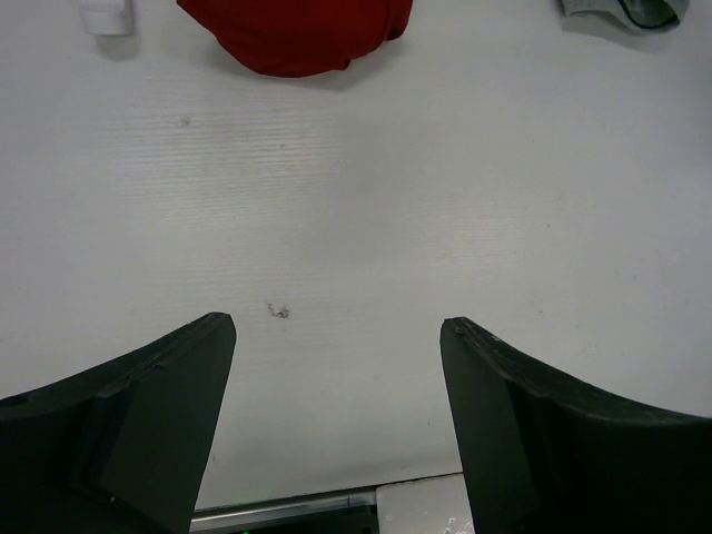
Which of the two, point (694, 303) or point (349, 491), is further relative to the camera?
point (694, 303)

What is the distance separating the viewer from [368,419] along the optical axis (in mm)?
337

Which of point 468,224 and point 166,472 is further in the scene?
point 468,224

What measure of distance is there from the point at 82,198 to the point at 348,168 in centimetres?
19.7

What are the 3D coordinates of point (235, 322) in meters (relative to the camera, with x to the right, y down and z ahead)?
(-0.087, 0.036, 0.325)

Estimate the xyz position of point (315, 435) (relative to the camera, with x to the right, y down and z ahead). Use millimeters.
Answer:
(-28, 123, 330)

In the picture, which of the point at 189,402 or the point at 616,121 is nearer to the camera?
the point at 189,402

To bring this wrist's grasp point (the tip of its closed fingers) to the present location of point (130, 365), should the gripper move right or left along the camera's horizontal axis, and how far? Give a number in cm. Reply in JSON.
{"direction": "left", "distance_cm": 4.3}

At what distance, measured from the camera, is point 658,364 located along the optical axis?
0.375 metres

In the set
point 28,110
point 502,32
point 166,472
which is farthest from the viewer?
point 502,32

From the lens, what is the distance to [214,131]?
0.327m

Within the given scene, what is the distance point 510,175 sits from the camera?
0.361m

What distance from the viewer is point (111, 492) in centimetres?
7.6

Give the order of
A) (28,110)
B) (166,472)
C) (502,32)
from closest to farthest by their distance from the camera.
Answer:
(166,472), (28,110), (502,32)

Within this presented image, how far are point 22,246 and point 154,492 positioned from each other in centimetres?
29.5

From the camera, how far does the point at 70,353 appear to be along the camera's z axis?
1.008ft

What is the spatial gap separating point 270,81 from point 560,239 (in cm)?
26.9

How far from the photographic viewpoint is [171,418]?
100 millimetres

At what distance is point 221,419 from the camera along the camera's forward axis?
1.051 ft

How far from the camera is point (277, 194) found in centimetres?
33.3

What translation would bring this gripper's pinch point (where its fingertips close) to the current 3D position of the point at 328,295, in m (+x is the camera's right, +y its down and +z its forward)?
(-0.012, 0.000, 0.186)

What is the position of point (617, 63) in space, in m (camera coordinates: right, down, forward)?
(0.235, -0.185, 0.378)

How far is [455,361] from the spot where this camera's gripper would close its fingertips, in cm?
4.2

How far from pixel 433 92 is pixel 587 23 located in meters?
0.157

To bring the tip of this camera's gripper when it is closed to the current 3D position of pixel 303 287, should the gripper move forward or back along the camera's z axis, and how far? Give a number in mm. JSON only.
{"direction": "forward", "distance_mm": 184}

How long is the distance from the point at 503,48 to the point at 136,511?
15.88 inches

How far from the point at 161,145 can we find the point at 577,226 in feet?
1.121
